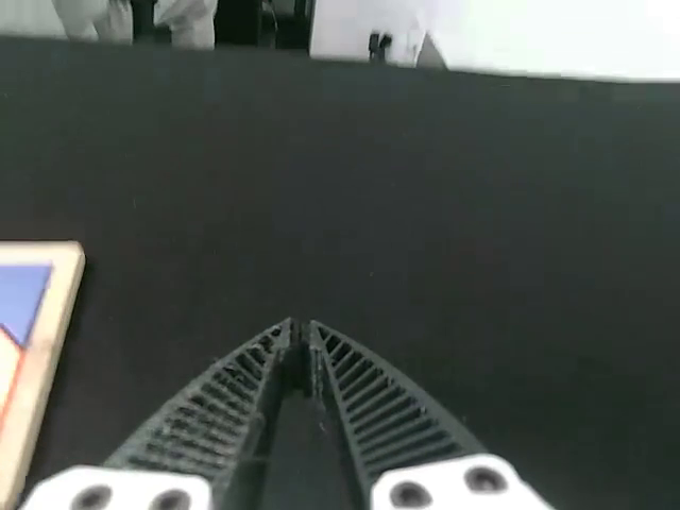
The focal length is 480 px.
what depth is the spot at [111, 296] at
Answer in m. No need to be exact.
0.22 m
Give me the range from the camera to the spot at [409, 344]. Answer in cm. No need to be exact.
22 cm
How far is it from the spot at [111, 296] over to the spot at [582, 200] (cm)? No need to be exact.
27 cm
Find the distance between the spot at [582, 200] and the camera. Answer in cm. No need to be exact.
30 cm
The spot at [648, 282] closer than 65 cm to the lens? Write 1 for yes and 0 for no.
1
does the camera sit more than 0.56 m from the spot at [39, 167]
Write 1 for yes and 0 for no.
0
